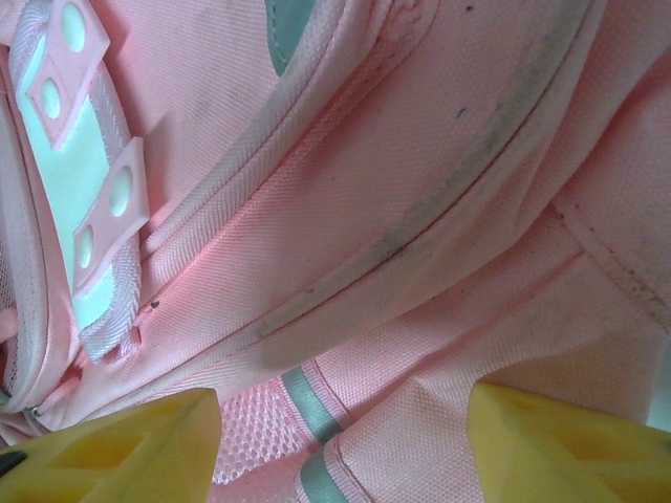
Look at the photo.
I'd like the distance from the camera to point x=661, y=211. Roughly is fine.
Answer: Depth: 7 centimeters.
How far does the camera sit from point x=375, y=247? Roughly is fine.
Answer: Roughly 8 centimeters.
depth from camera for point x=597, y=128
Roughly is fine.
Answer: Roughly 7 centimeters from the viewpoint.
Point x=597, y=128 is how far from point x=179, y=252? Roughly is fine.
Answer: I get 9 centimeters.
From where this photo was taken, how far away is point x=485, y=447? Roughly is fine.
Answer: Looks like 8 centimeters.
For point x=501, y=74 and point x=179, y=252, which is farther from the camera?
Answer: Point x=179, y=252 is further away.
